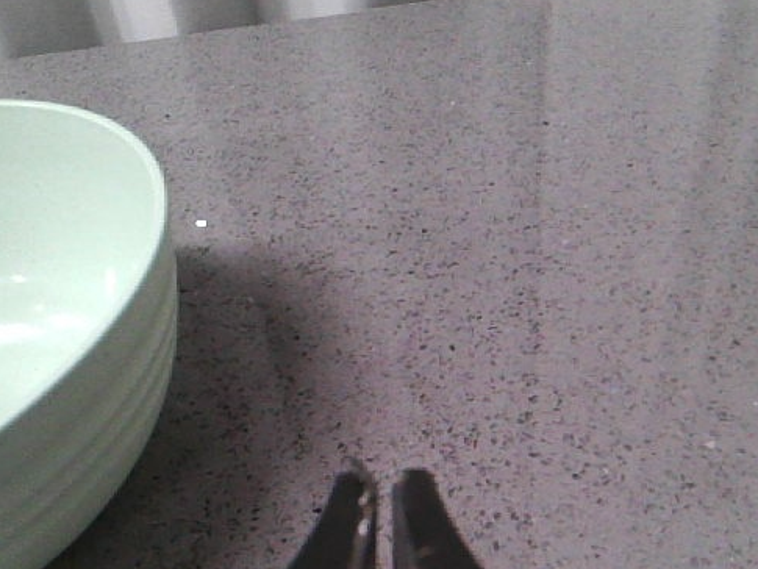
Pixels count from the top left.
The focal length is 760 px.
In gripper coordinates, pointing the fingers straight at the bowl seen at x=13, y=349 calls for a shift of 139 millimeters left and 45 millimeters down.
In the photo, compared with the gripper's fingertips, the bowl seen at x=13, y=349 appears higher.
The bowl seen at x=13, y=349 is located 229 millimeters from the end effector's fingertips.
